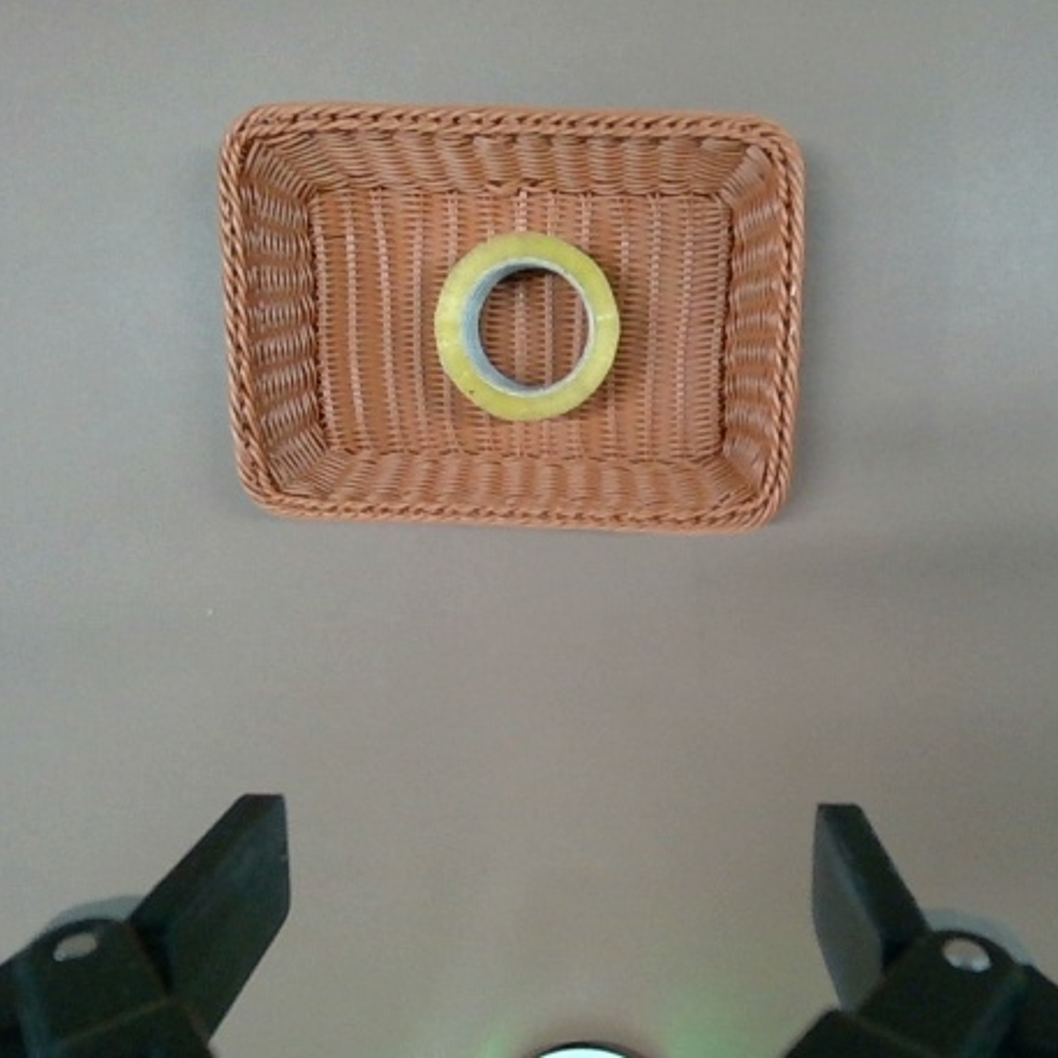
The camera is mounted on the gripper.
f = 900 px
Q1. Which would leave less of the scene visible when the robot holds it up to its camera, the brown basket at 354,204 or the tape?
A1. The brown basket.

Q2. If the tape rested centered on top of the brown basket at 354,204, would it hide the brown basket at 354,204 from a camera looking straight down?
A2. No.

